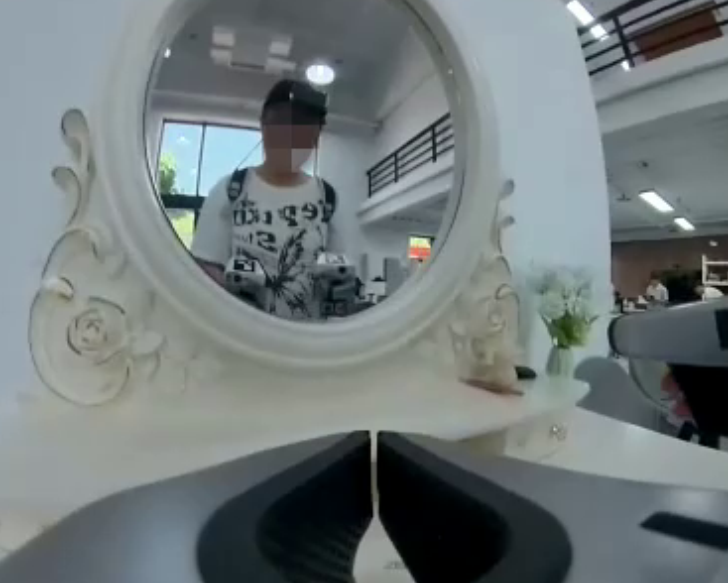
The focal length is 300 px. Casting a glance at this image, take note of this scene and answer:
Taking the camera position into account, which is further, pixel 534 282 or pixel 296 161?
pixel 534 282

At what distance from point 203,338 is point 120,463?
17.4cm

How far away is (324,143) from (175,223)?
20.9 cm

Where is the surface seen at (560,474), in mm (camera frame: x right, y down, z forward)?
(53, 51, 66)

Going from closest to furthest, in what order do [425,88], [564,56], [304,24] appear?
[304,24] → [425,88] → [564,56]

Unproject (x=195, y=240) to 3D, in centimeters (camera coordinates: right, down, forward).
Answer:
(-18.6, -5.5, 30.5)

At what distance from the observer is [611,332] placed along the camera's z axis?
5.70 inches

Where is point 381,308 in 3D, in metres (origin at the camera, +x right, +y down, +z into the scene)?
(0.023, 0.022, 0.393)

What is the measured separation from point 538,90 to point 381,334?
2.245 ft

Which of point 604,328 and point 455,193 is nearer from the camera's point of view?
point 455,193

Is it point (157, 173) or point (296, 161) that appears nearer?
point (157, 173)

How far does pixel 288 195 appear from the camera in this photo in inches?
13.91

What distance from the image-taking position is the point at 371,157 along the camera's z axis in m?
0.398

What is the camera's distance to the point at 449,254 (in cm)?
41.9

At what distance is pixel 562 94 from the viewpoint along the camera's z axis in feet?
2.066

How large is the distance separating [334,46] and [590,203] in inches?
29.60

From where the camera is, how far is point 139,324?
0.265m

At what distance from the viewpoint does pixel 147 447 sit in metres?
0.269

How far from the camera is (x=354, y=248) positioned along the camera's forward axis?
39.0cm

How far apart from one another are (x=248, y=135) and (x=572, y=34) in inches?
47.48

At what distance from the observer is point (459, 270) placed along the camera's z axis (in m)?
0.416

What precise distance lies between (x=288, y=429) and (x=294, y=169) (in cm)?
31.3

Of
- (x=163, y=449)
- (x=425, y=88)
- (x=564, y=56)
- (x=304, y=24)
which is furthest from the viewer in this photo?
(x=564, y=56)
